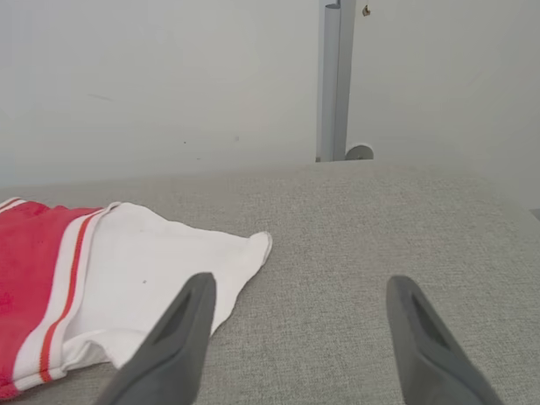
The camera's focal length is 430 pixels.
(1) Report the point-to-point distance between the spot at (330, 264) and the spot at (148, 62). (in centimetres) Format: JSON
Solution: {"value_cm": 32.0}
(2) I need to know which is nearer the camera, the spot at (114, 219) or the spot at (148, 62). Format: JSON
Solution: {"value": "spot at (114, 219)"}
(3) Straight-line distance, the spot at (433, 283) to the spot at (335, 60) (centimetres)? Format: JSON
Solution: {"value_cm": 34.6}
